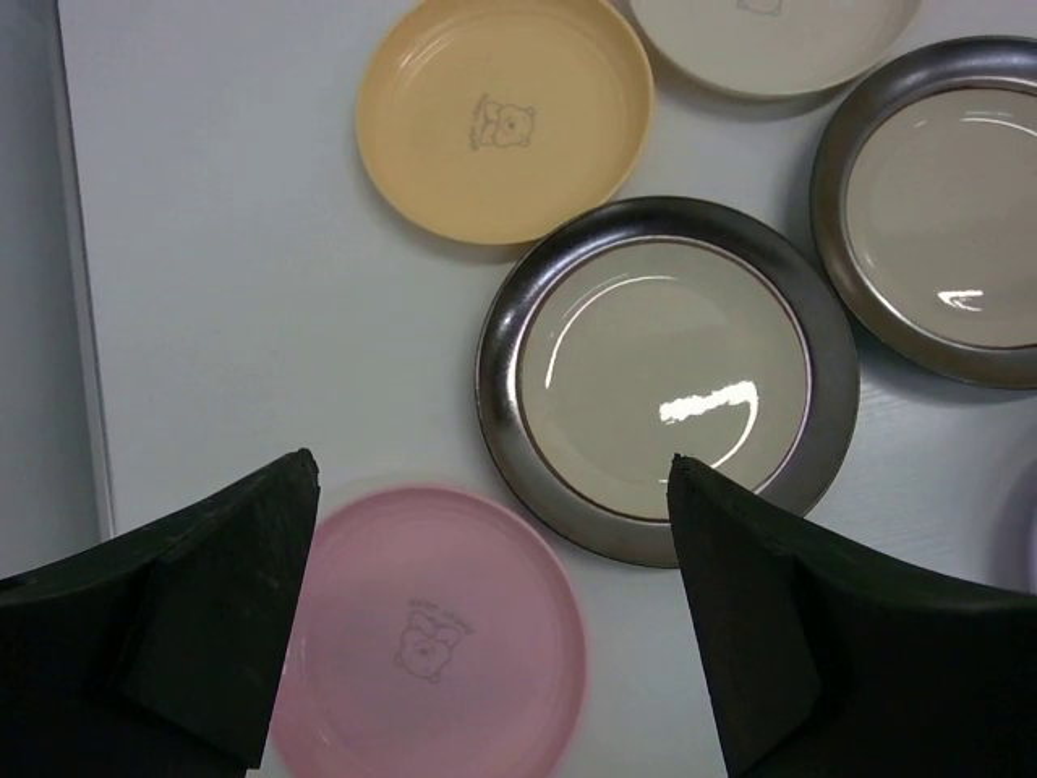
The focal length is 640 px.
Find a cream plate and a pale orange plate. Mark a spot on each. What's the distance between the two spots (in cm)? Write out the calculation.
Cream plate: at (742, 47), depth ≈ 43.3 cm
Pale orange plate: at (506, 109), depth ≈ 44.7 cm
Offset in the image plane ≈ 16.7 cm
Depth offset = 44.7 − 43.3 = 1.4 cm
Straight-line distance = √(offset in the image plane² + depth offset²) = √(16.7² + 1.4²) = 16.8 cm
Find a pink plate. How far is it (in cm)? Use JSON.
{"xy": [438, 660], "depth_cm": 39.0}
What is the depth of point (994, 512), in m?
0.373
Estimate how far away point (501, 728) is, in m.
0.379
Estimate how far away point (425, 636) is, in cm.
39.3
